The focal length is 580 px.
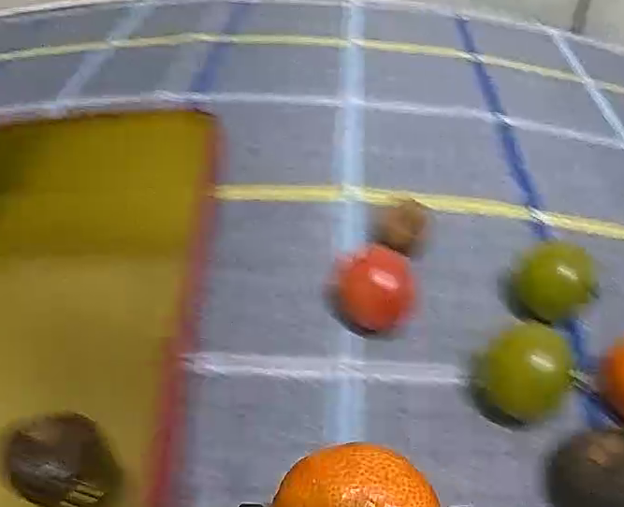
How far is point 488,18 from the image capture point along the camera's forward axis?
0.547 metres

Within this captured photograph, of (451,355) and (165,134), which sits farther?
(165,134)

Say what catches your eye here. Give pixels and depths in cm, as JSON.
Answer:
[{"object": "small brown fruit", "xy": [403, 224], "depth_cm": 25.9}, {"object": "dark brown wrinkled fruit", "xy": [59, 464], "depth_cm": 15.8}, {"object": "dark wrinkled avocado-like fruit", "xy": [605, 475], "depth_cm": 16.3}, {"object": "red tomato", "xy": [374, 287], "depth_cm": 22.2}]

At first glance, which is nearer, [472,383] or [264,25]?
[472,383]

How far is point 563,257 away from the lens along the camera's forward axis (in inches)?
9.05

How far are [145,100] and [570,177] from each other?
0.282 meters

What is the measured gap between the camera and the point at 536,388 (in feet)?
0.616

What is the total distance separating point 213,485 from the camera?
18.4 centimetres

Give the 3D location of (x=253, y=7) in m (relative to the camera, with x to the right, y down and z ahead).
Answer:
(-0.059, -0.242, 0.524)

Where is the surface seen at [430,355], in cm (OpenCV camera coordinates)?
(4.8, 4.1, 22.8)

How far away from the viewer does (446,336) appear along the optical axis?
0.236m

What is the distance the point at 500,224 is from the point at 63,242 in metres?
0.224

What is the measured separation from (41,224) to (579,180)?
313 millimetres

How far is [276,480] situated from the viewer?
18.7 centimetres

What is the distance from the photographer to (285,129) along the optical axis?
35.1cm

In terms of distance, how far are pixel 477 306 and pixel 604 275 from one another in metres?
0.081

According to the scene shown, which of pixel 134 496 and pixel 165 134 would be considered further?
pixel 165 134

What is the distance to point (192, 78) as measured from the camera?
0.404 m
